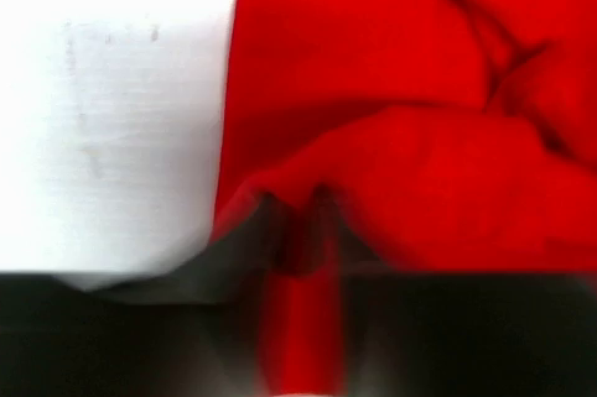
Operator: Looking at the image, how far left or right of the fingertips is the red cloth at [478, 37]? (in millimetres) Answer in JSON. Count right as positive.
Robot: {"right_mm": 75}
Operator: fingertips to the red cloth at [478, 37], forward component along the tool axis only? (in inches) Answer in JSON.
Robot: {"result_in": 3.5}
